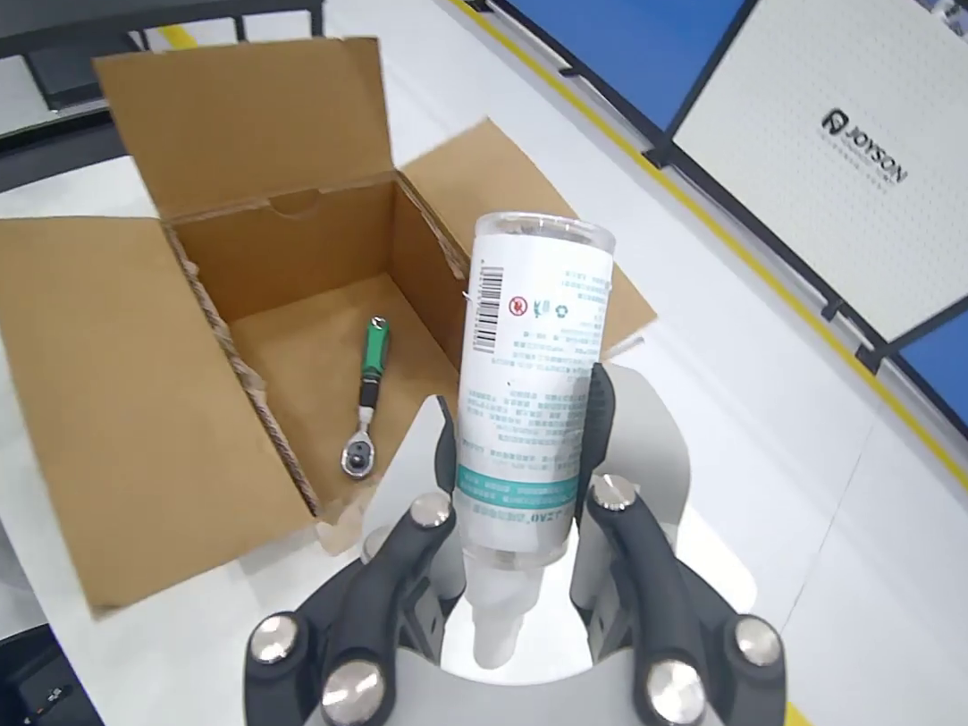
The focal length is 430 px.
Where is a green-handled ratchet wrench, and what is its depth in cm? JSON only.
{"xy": [358, 450], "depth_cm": 45.0}
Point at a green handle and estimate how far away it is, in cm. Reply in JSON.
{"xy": [379, 329], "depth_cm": 51.0}
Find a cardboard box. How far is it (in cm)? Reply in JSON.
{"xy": [188, 400], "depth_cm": 28.6}
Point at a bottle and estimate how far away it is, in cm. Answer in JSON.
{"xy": [537, 292], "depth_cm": 11.8}
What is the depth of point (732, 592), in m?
0.53
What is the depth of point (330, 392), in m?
0.48
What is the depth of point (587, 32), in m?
2.25
